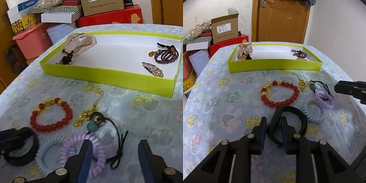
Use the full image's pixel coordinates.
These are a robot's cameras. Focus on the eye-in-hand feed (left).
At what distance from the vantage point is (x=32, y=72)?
363 millimetres

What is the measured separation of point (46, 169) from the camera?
0.147 m

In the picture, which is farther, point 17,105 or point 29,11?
point 29,11

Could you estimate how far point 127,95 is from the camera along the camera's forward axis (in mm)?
202

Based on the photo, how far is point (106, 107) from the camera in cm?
19.8

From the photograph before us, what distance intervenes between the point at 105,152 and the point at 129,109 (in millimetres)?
66

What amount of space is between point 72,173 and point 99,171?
6.6cm

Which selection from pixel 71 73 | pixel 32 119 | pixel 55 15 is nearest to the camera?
pixel 32 119

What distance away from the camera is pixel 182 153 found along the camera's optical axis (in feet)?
0.387

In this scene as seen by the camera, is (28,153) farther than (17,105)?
No

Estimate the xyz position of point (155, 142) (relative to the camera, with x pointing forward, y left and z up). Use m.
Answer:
(0.138, -0.069, -0.055)

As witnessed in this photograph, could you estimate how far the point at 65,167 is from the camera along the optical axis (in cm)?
8.1

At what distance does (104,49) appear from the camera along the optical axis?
33.0cm

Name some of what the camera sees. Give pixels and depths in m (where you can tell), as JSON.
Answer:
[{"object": "sparkly hair clip", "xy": [152, 69], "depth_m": 0.212}, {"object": "purple coil tie", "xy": [100, 152]}, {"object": "tray", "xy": [115, 77], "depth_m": 0.210}]

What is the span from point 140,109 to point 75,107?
0.311ft

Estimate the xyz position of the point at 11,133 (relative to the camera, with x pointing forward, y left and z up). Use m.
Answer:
(0.191, 0.125, -0.059)

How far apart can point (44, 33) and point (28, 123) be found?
82.2 centimetres

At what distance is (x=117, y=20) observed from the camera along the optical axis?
2.603 feet
